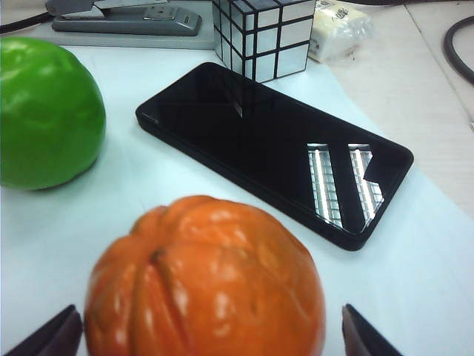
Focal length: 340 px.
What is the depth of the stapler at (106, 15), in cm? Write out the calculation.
Physical size ~ 13.4 cm
Edges: (50, 13), (201, 19)
Size in the image = sqrt((201 - 50)**2 + (19 - 13)**2) = 151 px
Distance from the camera = focal length * physical size / size in the image = 340 * 13.4 / 151 = 30.2 cm
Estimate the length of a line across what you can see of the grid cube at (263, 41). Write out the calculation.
Physical size ~ 7.6 cm
Edges: (215, 41), (309, 41)
Size in the image = 309 - 215 = 94 px
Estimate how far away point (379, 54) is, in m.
0.292
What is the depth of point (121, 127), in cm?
23.4
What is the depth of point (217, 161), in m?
0.201
